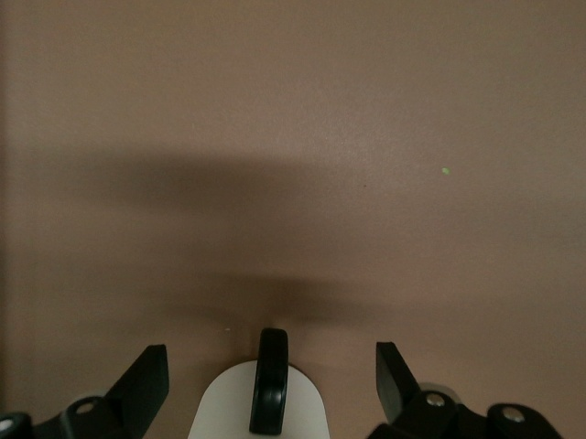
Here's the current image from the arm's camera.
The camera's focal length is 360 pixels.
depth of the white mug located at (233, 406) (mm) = 200
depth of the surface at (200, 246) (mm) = 225
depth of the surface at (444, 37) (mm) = 208
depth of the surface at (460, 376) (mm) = 245
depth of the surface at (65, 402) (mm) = 241
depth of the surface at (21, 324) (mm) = 231
